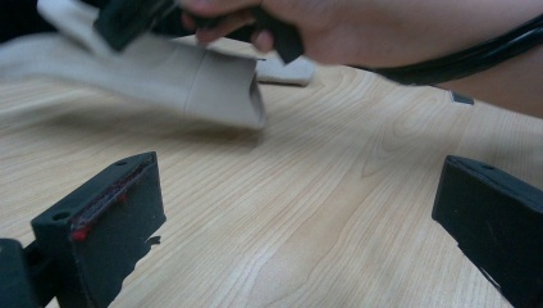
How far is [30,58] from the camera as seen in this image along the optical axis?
0.216 meters

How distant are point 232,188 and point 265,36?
0.109 metres

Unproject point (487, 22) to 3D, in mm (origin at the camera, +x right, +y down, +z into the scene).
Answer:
(117, -72, 150)

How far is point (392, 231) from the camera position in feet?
0.550

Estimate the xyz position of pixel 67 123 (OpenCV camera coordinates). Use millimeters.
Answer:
(-195, -29, 264)

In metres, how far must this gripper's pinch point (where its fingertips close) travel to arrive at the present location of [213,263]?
0.072

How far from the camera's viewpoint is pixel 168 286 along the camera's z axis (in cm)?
13.5

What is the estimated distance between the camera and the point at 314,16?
6.49 inches

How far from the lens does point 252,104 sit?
23.4 centimetres

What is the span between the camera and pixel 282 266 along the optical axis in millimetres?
146

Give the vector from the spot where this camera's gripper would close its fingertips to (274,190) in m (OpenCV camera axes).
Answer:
(-0.007, 0.018, 0.081)

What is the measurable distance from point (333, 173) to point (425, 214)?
6.7cm

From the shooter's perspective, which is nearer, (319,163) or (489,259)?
(489,259)

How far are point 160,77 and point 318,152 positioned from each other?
0.142 m

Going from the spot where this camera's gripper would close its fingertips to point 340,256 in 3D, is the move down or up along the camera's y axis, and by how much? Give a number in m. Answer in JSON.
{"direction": "down", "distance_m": 0.048}

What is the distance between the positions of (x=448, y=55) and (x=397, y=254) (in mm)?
121

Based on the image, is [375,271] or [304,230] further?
[304,230]

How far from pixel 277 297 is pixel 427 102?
0.295m

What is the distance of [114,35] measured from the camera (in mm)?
194

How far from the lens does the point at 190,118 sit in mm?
279

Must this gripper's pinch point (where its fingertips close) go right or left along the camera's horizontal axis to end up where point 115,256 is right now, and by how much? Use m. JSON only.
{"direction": "left", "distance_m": 0.047}

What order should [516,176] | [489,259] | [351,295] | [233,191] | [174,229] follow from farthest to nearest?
[516,176] → [233,191] → [174,229] → [351,295] → [489,259]

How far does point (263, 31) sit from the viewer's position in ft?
0.639

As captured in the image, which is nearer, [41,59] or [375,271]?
[375,271]

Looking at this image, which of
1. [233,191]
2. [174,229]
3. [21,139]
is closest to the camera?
[174,229]

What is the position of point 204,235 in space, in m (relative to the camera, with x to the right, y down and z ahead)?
(-0.039, 0.047, 0.161)

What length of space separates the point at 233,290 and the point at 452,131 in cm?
25.4
